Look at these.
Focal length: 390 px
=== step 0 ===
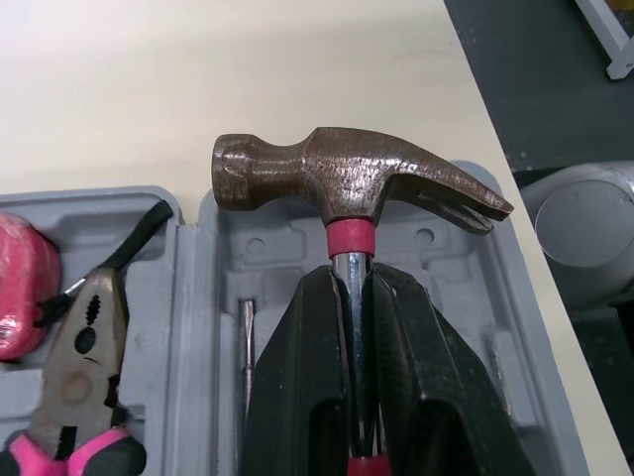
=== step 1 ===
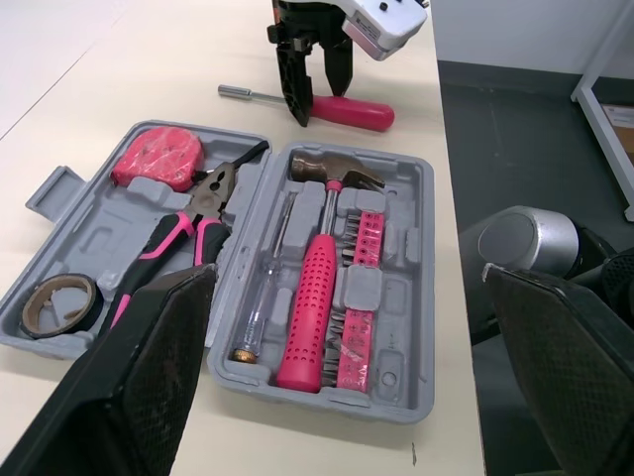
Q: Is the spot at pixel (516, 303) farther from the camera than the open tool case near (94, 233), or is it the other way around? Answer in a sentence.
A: Between the spot at pixel (516, 303) and the open tool case near (94, 233), the more distant from the lens is the open tool case near (94, 233).
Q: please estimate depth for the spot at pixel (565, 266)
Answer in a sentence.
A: The spot at pixel (565, 266) is at a depth of 13.3 in.
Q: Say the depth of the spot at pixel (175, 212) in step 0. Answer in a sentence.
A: The distance between the lens and the spot at pixel (175, 212) in step 0 is 6.0 in.
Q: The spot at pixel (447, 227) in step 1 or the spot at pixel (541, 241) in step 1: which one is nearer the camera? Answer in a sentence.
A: For the spot at pixel (447, 227) in step 1 versus the spot at pixel (541, 241) in step 1, closer to the camera is the spot at pixel (447, 227) in step 1.
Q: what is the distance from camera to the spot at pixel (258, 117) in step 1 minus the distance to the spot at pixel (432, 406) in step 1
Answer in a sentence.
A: The spot at pixel (258, 117) in step 1 sits deeper in the scene than the spot at pixel (432, 406) in step 1, by 6.7 in.
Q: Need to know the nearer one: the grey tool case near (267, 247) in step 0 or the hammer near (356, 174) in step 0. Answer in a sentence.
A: For the grey tool case near (267, 247) in step 0 versus the hammer near (356, 174) in step 0, closer to the camera is the hammer.
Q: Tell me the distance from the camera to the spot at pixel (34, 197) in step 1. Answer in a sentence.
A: In camera coordinates, the spot at pixel (34, 197) in step 1 has a depth of 9.7 in.
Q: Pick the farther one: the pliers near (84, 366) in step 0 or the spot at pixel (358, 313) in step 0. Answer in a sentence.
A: Seen from the camera, of the pliers near (84, 366) in step 0 and the spot at pixel (358, 313) in step 0 the further one is the pliers near (84, 366) in step 0.
